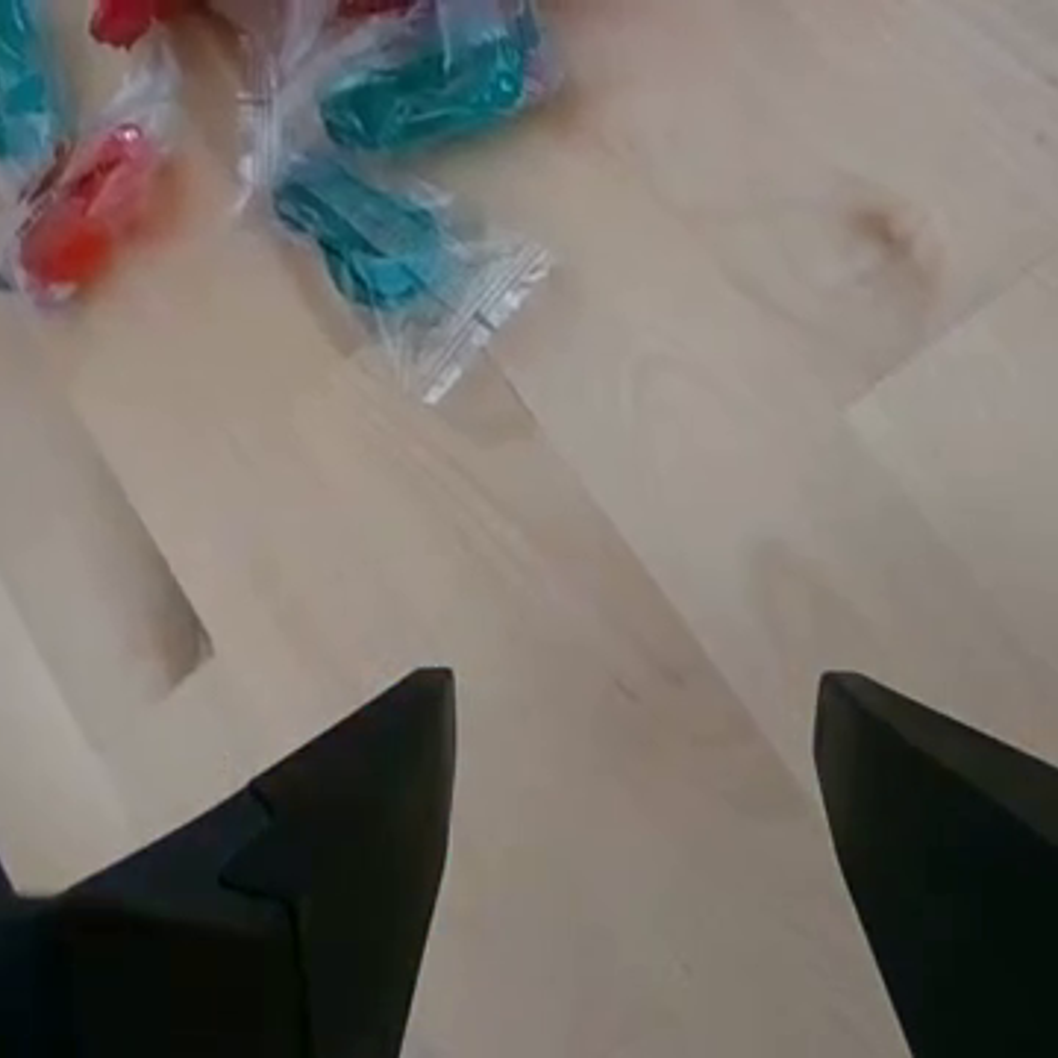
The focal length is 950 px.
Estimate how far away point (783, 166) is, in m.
0.178
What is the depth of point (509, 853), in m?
0.198
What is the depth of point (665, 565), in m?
0.186
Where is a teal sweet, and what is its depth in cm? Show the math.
Location: (380, 236)
Opposite edges: (335, 286), (382, 192)
Span in pixels = sqrt((382 - 335)^2 + (286 - 192)^2) = 105 px
Actual span ≈ 2.2 cm
Distance from the camera = focal length * actual span / span in pixels = 950 * 2.2 / 105 = 19.9 cm
